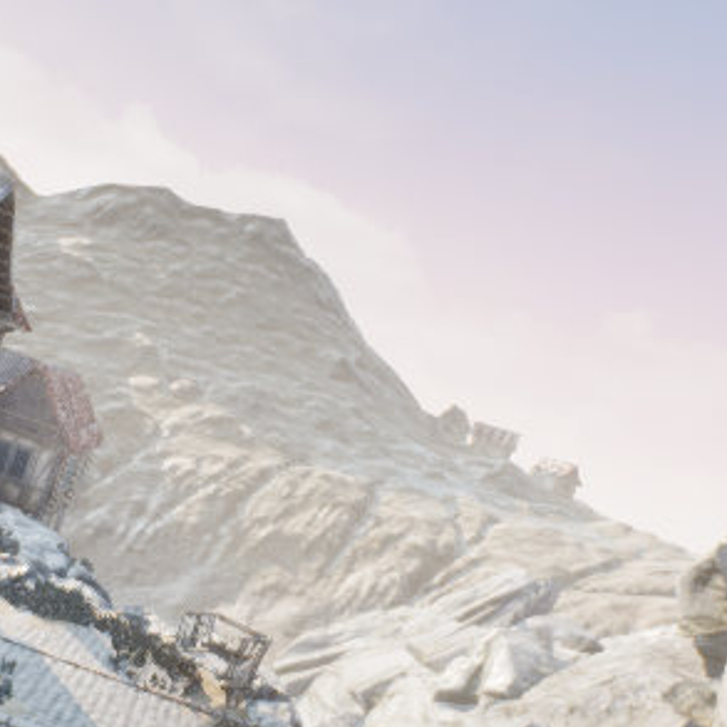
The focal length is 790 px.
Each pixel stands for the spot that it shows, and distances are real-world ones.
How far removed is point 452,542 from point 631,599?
14.0 meters

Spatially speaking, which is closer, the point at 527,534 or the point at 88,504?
the point at 88,504

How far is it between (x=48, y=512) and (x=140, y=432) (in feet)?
136

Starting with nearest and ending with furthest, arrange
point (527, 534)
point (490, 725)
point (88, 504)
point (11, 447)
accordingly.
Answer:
1. point (11, 447)
2. point (490, 725)
3. point (88, 504)
4. point (527, 534)

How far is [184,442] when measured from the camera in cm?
7337

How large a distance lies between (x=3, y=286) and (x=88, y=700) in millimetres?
10401

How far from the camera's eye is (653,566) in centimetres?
7250

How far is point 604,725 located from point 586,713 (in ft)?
3.50

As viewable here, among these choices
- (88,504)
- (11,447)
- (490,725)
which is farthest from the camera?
(88,504)

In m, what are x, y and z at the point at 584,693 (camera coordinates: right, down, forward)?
(9.40, 14.84, 36.81)

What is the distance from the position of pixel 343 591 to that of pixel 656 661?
962 inches

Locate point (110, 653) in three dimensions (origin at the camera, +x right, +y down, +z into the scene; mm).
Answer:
(-6184, 7150, 18048)

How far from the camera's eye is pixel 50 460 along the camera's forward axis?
3059 centimetres

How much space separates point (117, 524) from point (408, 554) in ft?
75.0

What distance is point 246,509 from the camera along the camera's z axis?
64.9 metres

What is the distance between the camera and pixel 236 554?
58.7 meters

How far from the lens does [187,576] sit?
5454 centimetres

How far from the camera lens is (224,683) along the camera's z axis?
18817 mm

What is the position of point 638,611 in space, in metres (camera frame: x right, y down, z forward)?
(18.29, 17.55, 58.75)

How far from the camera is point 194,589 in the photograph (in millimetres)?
53379

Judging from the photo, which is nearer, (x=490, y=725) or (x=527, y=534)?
(x=490, y=725)

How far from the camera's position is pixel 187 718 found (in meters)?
16.1
